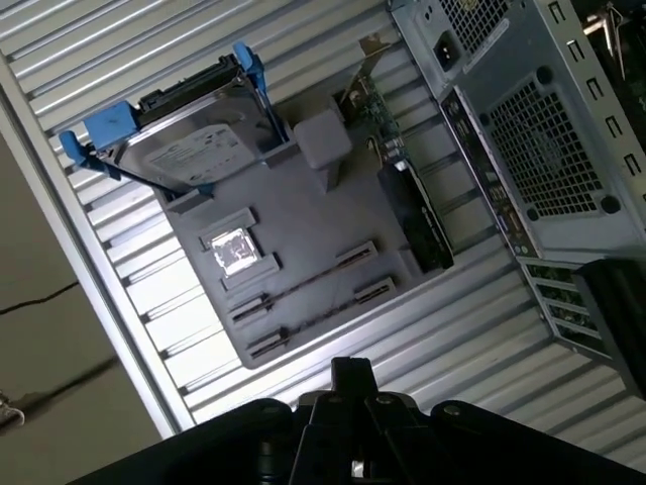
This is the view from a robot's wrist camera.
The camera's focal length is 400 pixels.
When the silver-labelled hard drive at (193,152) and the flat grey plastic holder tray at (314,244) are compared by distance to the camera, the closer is the silver-labelled hard drive.
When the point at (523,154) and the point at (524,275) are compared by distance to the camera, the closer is the point at (523,154).
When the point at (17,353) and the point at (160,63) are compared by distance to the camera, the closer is the point at (160,63).
